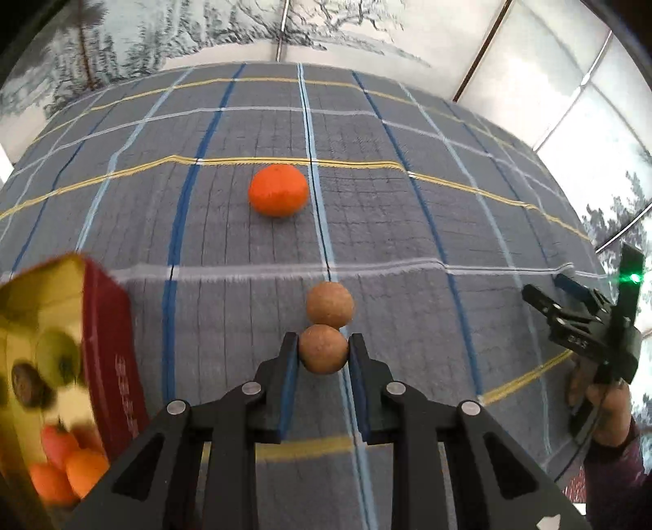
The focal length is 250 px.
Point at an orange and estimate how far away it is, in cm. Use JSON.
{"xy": [278, 190], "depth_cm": 15.0}
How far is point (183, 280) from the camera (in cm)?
14.0
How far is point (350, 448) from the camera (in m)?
0.117
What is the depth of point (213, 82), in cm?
26.8
